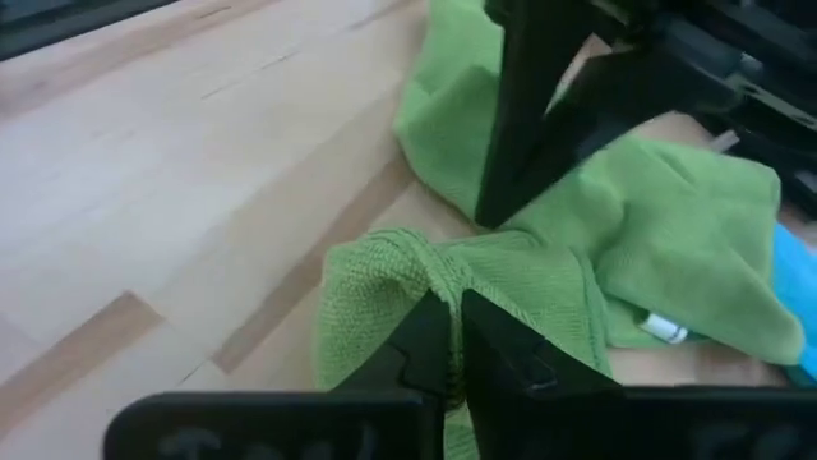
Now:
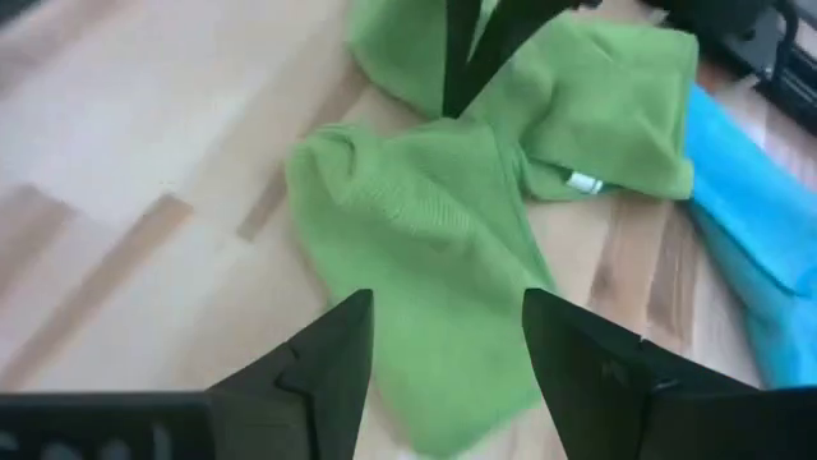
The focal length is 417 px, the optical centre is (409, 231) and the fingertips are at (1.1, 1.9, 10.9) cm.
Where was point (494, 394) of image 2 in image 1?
out of view
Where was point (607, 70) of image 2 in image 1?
[686, 196]
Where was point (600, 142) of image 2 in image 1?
[687, 282]
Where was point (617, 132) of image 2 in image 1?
[708, 272]
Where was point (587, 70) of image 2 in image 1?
[664, 193]
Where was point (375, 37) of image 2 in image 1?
[426, 125]
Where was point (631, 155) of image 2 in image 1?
[726, 302]
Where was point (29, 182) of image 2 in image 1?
out of view
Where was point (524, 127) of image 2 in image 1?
[589, 251]
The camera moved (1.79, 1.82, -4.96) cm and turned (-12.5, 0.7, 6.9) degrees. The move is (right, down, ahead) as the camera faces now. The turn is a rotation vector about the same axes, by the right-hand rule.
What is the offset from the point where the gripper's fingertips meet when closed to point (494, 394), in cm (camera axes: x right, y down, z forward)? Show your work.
Match in image 1: out of view, so can't triangulate
Estimated depth ≈ 19.8 cm
Right of the camera = (x - centre x) · depth / focal length = (494 - 409) · 19.8 / 417 = 4.0 cm
Down from the camera = (y - centre y) · depth / focal length = (394 - 231) · 19.8 / 417 = 7.7 cm
From the fingertips = (right, down, depth) - fingertips = (4.0, 7.7, 19.8) - (1.1, 1.9, 10.9) = (2.9, 5.8, 8.9) cm
Would the fingertips close on that exact spot? no
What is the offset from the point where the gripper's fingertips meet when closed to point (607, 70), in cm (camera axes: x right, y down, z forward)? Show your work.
Match in image 1: (686, 196)
Lens distortion: small
With the camera's turn undone = (686, 196) rotated by (12.5, -0.7, -6.9) degrees = (681, 67)
Shift in x = 681 - 607 = 74 px
Pixels from centre = 681 - 409 = 272 px
Depth = (focal length · move right - pixels from centre · move ahead) / shift = (417 · 1.79 - 272 · (-4.96)) / 74 = (746.43 - (-1349.12)) / 74 = 2095.55 / 74 = 28.3 cm
Right of the camera ≈ 13.6 cm
Down from the camera ≈ -11.1 cm
From the fingertips = (right, down, depth) - fingertips = (13.6, -11.1, 28.3) - (1.1, 1.9, 10.9) = (12.5, -13.0, 17.4) cm
Would the fingertips close on that exact spot? no
